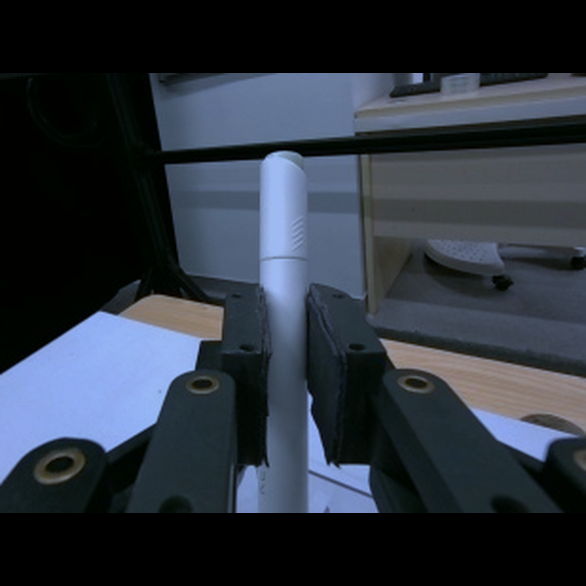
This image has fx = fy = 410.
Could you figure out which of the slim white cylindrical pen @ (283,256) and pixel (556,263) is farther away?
pixel (556,263)

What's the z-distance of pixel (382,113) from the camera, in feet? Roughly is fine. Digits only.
4

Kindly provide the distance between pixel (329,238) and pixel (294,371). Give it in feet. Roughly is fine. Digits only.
5

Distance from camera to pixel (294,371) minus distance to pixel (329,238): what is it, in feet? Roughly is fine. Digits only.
-5

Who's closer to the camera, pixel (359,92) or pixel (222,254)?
pixel (359,92)

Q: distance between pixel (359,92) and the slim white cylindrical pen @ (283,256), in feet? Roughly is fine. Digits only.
4

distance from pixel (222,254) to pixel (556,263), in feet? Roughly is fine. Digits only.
5

